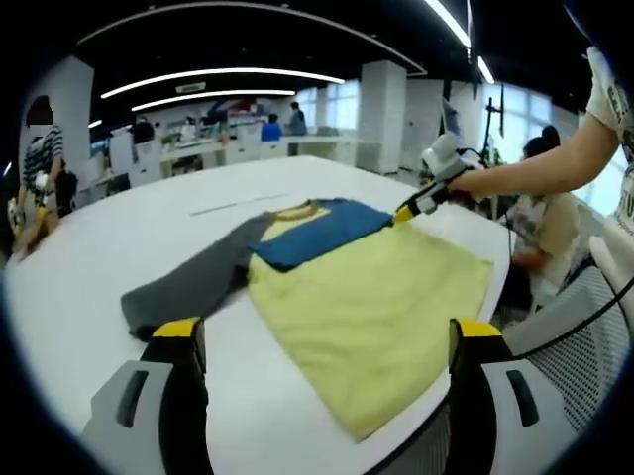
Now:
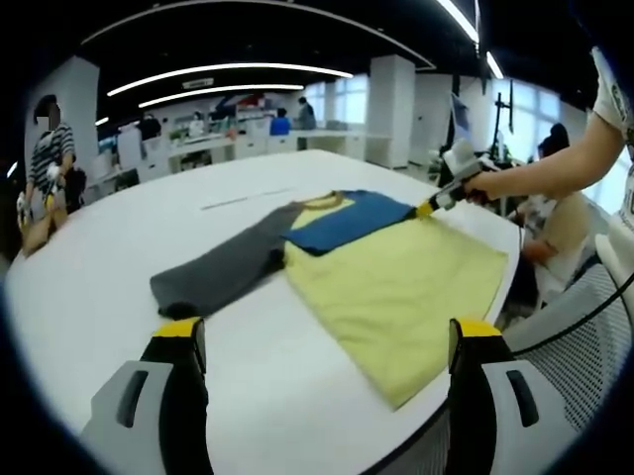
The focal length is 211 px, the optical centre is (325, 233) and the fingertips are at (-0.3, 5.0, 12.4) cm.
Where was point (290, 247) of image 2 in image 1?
[256, 262]
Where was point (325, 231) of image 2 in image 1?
[294, 243]
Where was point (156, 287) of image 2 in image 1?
[126, 306]
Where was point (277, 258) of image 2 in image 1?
[242, 274]
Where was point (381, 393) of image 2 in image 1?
[343, 425]
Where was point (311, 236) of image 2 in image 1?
[279, 249]
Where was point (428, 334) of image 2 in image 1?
[405, 352]
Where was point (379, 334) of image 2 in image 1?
[345, 360]
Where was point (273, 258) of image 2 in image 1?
[239, 274]
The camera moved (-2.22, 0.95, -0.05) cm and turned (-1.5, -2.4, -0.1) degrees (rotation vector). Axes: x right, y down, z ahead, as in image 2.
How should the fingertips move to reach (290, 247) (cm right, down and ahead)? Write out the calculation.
In image 1: (256, 262)
Lens distortion: too large to triangulate
Depth ≈ 32.3 cm
Right of the camera ≈ -5.5 cm
Down from the camera ≈ 2.3 cm
Offset = (right, down, depth) - fingertips = (-5.5, 2.3, 32.3) - (-0.3, 5.0, 12.4) = (-5.2, -2.7, 19.9) cm
Between the fingers? no
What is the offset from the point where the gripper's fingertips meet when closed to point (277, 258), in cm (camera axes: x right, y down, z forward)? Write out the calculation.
In image 1: (242, 274)
Lens distortion: too large to triangulate
Depth ≈ 28.8 cm
Right of the camera ≈ -6.7 cm
Down from the camera ≈ 3.6 cm
Offset = (right, down, depth) - fingertips = (-6.7, 3.6, 28.8) - (-0.3, 5.0, 12.4) = (-6.4, -1.4, 16.4) cm
Between the fingers? no
